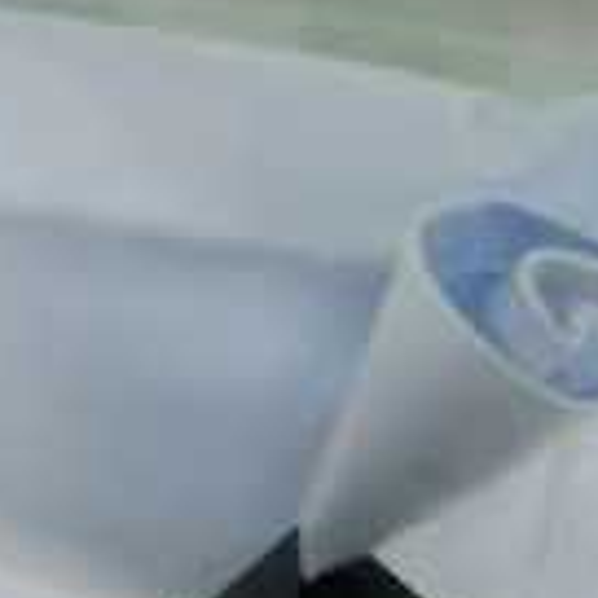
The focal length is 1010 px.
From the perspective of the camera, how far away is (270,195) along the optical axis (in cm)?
23.0

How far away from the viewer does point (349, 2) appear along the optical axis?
0.683ft

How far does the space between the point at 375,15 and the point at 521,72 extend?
0.031 metres

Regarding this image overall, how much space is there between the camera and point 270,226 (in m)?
0.232

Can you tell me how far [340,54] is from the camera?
215 millimetres

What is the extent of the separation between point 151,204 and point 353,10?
0.213ft

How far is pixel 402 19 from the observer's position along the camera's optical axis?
20.6cm

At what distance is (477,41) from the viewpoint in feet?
0.661

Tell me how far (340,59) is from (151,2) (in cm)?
4.5

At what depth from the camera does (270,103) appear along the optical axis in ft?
0.737

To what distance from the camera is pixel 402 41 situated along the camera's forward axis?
207mm

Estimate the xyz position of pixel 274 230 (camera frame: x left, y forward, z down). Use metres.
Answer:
(0.006, 0.232, -0.016)

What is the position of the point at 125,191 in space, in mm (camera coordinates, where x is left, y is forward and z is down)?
(41, 239, -25)

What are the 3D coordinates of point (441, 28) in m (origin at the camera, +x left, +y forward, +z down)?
(-0.028, 0.203, -0.053)

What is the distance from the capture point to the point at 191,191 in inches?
9.26

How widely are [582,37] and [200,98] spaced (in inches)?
3.31

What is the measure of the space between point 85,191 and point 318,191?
5.7 cm

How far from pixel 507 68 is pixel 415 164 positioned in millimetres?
29
